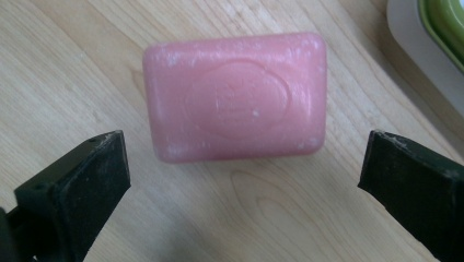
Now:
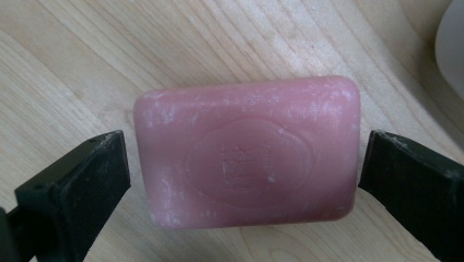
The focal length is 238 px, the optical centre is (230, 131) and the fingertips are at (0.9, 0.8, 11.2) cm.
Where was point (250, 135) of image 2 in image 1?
[238, 73]
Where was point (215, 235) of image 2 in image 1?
[208, 184]
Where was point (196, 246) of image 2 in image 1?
[191, 196]
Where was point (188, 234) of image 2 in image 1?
[185, 184]
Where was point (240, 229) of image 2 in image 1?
[230, 179]
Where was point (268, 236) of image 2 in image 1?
[255, 185]
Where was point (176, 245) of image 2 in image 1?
[173, 195]
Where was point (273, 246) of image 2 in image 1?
[259, 194]
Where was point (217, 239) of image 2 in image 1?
[210, 189]
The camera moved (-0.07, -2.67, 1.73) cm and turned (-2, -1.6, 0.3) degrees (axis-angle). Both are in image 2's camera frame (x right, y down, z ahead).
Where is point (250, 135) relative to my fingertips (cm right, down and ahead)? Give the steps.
In image 1: (238, 73)
Lens distortion: small
Without the rotation = (238, 73) rotated by (2, 1.6, -0.3) degrees = (244, 64)
Parallax in y = 64 − 135 = -71 px
Pixels from centre = 64 − 131 = -67 px
Depth = (focal length × move down − pixels from centre × move ahead) ÷ parallax = (238 × (-2.67) − (-67) × 1.73) ÷ (-71) = (-635.46 − (-115.91)) ÷ (-71) = -519.55 ÷ (-71) = 7.3 cm
Right of the camera = (x − centre x) × depth ÷ focal length = (250 − 230) × 7.3 ÷ 238 = 0.6 cm
Down from the camera = (y − centre y) × depth ÷ focal length = (135 − 131) × 7.3 ÷ 238 = 0.1 cm
From the fingertips = (right, down, depth) − fingertips = (0.6, 0.1, 7.3) − (0.9, 0.8, 11.2) = (-0.3, -0.7, -3.9) cm
Between the fingers? no
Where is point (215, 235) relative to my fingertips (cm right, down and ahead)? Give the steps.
In image 1: (208, 184)
Lens distortion: small
Without the rotation = (208, 184) rotated by (2, 1.6, -0.3) degrees = (215, 175)
Parallax in y = 175 − 235 = -60 px
Pixels from centre = 175 − 131 = 44 px
Depth = (focal length × move down − pixels from centre × move ahead) ÷ parallax = (238 × (-2.67) − 44 × 1.73) ÷ (-60) = (-635.46 − 76.12) ÷ (-60) = -711.58 ÷ (-60) = 11.9 cm
Right of the camera = (x − centre x) × depth ÷ focal length = (215 − 230) × 11.9 ÷ 238 = -0.8 cm
Down from the camera = (y − centre y) × depth ÷ focal length = (235 − 131) × 11.9 ÷ 238 = 5.2 cm
From the fingertips = (right, down, depth) − fingertips = (-0.8, 5.2, 11.9) − (0.9, 0.8, 11.2) = (-1.7, 4.4, 0.7) cm
Between the fingers? no
